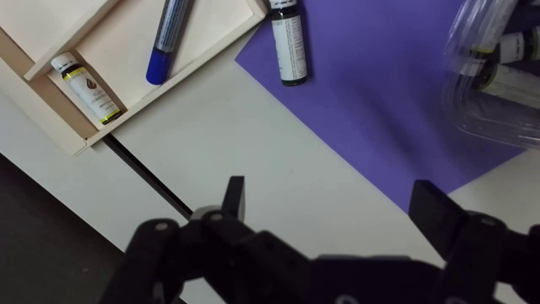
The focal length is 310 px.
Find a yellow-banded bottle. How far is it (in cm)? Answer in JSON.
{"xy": [89, 93], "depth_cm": 32.9}
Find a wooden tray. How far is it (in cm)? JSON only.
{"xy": [42, 103], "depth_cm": 33.8}
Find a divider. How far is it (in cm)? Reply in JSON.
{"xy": [72, 40], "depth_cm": 31.0}
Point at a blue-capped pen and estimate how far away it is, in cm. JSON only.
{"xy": [167, 40], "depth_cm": 28.9}
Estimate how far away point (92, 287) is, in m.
0.487
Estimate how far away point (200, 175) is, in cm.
38.8
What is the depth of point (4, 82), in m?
0.332
